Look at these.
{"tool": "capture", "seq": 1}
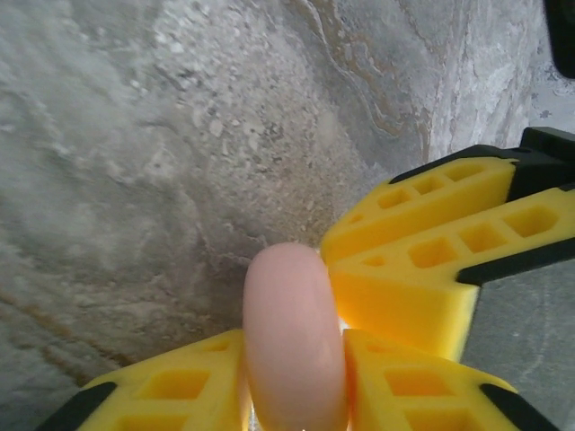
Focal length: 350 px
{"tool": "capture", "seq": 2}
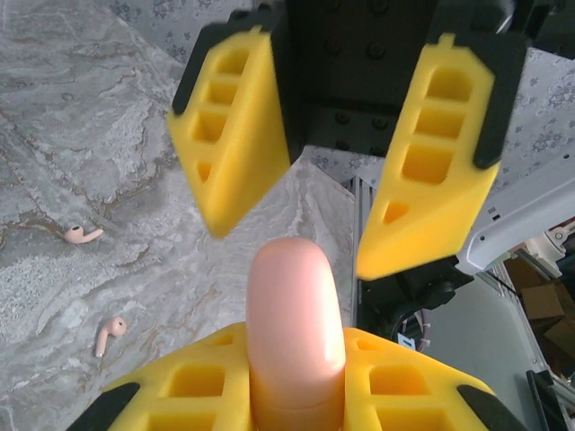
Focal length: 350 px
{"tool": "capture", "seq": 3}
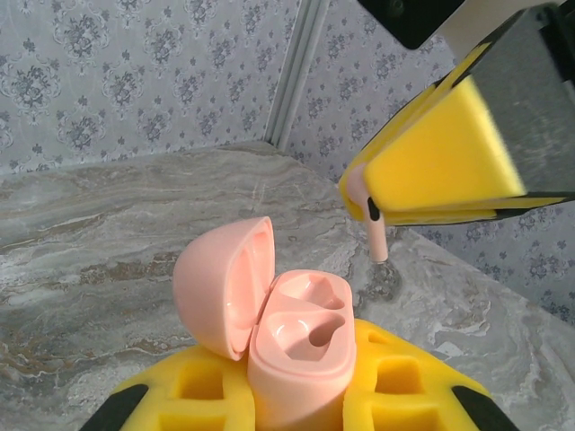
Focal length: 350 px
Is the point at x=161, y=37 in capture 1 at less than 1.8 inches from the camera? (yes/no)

no

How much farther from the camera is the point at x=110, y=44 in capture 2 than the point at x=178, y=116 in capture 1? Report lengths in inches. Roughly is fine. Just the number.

17

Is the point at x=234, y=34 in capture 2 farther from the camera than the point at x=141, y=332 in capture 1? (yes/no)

yes

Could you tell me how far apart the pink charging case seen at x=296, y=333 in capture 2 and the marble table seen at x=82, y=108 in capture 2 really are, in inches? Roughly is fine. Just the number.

17

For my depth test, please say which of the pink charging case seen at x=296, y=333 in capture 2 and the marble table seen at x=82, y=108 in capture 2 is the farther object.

marble table

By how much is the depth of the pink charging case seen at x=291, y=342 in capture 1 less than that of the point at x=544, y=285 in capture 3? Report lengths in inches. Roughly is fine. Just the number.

21

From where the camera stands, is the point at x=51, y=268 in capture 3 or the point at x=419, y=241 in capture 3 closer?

point at x=51, y=268 in capture 3

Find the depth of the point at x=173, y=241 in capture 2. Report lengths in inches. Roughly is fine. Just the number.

15

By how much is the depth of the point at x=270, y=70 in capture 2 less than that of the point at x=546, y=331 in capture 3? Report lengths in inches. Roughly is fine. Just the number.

15

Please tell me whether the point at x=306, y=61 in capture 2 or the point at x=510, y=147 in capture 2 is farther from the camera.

point at x=510, y=147 in capture 2

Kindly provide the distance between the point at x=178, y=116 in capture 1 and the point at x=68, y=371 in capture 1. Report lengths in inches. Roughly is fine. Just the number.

2

